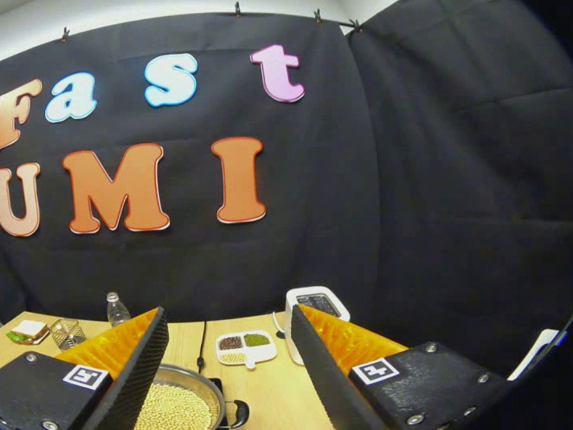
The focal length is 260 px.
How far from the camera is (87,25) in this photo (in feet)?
1.887

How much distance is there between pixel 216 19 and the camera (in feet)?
2.570

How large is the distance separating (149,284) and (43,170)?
24.82 inches

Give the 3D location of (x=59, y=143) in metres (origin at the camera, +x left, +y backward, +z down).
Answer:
(0.789, -0.611, -0.287)

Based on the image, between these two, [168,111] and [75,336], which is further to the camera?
[168,111]

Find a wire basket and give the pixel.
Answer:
(67, 334)

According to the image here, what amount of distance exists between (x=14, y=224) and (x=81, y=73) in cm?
74.2

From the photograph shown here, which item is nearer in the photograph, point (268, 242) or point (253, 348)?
point (253, 348)

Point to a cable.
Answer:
[202,362]

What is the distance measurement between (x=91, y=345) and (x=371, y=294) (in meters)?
1.230

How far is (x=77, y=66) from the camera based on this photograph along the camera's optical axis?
0.583m

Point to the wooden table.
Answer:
(287, 409)

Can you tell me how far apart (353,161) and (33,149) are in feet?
4.194

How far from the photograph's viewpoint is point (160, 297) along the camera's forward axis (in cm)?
80.4

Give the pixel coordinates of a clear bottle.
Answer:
[116, 309]

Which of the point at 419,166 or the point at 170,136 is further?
the point at 419,166

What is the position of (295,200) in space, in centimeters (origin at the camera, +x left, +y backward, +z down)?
(-3.4, -95.1, -6.0)

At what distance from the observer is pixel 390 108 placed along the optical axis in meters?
0.960

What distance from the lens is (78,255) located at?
0.678 meters

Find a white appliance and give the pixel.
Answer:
(317, 302)

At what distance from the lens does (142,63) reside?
69.8cm

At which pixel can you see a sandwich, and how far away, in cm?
(30,331), 43.1 cm

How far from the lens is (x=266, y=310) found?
0.956m
